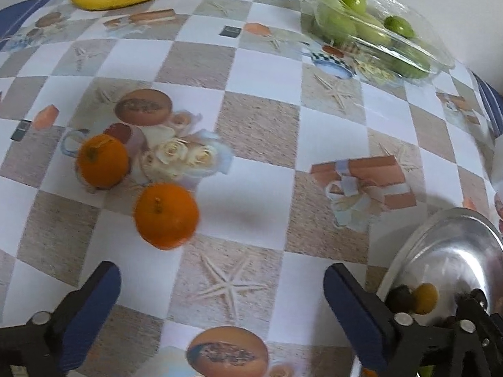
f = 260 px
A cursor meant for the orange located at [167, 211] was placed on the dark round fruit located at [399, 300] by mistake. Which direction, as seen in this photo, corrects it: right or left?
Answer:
left
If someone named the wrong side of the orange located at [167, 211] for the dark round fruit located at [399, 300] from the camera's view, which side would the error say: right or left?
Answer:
left
